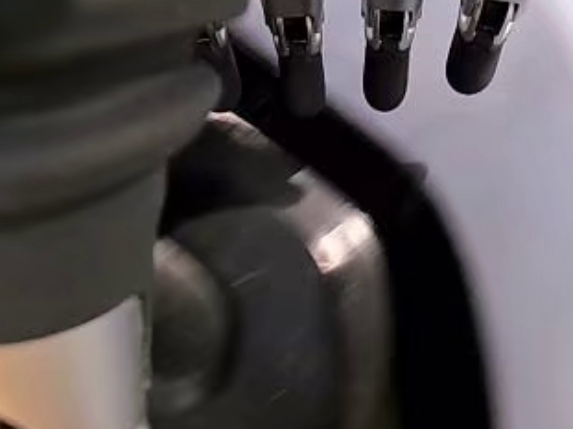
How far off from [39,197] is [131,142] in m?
0.01

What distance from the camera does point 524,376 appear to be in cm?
20.7

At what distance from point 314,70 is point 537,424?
0.14 m

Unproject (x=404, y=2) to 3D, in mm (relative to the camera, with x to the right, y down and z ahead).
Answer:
(28, -50, 134)

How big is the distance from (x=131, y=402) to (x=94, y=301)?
26 millimetres

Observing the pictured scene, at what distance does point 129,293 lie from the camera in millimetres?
77

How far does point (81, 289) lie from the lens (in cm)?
7.1

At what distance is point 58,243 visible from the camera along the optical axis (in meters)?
0.07

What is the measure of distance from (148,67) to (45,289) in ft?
0.09

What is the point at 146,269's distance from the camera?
0.253ft

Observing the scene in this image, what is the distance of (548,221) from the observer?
20.8cm

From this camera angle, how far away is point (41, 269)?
0.07 metres

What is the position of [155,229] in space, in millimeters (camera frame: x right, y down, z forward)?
(-16, 2, 76)

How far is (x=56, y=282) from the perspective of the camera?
0.226 ft

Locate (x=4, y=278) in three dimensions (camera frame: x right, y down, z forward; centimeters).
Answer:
(-3.0, 0.7, 6.6)

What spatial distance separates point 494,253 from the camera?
22.8 cm
